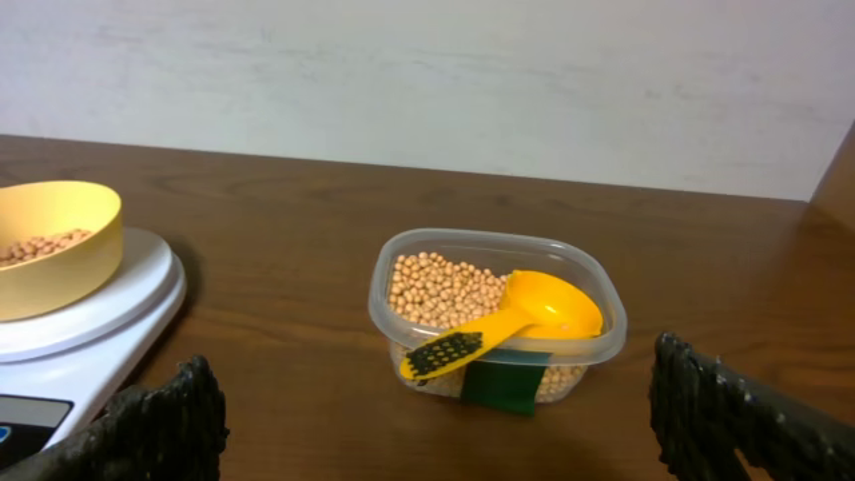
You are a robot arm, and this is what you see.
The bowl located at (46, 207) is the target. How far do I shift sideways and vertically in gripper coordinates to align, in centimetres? left: 28.4, down: 4.2
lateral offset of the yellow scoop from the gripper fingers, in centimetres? right: 8.3
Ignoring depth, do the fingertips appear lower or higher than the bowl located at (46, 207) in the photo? lower
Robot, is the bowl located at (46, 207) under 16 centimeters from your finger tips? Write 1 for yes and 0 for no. 0
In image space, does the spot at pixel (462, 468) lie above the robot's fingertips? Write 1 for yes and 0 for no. 0
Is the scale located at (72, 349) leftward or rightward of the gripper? left
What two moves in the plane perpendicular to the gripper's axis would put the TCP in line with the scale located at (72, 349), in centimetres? left: 22.2, down: 10.5
